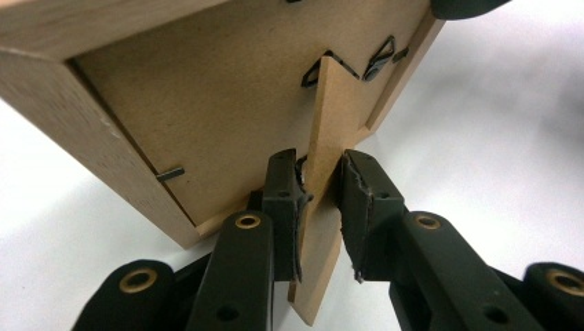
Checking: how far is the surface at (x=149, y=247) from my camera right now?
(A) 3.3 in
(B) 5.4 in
(B) 5.4 in
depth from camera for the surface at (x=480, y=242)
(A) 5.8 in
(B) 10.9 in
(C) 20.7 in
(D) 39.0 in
(A) 5.8 in
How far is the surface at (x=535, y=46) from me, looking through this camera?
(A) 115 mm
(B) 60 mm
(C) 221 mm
(C) 221 mm
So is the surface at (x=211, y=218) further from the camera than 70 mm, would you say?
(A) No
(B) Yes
(B) Yes
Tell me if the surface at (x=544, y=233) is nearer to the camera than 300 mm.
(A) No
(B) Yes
(B) Yes
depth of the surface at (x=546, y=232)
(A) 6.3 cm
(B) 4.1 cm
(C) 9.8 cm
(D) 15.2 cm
(D) 15.2 cm
